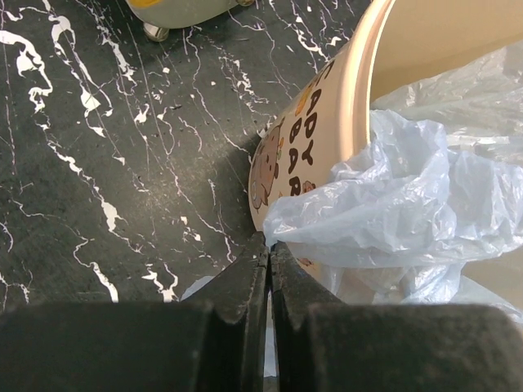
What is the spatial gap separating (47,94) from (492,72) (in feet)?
1.224

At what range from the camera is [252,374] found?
0.209ft

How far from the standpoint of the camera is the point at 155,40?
355mm

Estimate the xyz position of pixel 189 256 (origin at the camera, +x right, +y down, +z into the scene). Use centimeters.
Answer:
(-7.2, 6.1, 35.4)

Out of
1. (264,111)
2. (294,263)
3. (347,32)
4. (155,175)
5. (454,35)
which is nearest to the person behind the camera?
(294,263)

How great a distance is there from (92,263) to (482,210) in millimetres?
315

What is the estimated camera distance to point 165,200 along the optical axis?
35.2cm

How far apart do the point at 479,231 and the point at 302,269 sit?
82mm

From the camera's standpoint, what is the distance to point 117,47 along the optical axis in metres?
0.352

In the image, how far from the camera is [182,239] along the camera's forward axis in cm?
35.4

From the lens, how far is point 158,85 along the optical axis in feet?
1.181

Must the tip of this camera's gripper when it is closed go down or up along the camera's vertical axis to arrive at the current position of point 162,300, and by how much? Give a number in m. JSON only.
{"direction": "down", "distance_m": 0.081}

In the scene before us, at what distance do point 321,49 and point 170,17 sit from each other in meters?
0.189

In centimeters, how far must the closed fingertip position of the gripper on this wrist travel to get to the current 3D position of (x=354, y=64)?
8.4

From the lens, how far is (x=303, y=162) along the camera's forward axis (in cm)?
20.5

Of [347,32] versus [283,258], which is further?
[347,32]

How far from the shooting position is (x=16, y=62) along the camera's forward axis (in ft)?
1.068

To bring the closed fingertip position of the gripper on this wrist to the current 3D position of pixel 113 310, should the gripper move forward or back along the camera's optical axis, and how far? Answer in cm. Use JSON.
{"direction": "back", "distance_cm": 11.6}

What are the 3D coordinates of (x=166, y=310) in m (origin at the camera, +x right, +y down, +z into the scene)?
(-0.009, 0.011, 0.033)

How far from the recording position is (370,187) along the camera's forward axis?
123mm

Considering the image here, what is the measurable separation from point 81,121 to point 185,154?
0.327 ft

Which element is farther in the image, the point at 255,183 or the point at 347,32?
the point at 347,32

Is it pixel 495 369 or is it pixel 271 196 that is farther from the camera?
pixel 271 196

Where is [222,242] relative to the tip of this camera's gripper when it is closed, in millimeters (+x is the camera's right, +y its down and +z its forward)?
(-43, 28, 215)

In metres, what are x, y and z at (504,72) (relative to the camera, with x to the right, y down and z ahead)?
(0.172, -0.088, 0.242)

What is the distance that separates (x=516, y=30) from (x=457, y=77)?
45 mm

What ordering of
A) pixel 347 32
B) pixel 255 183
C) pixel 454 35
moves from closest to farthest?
pixel 454 35, pixel 255 183, pixel 347 32
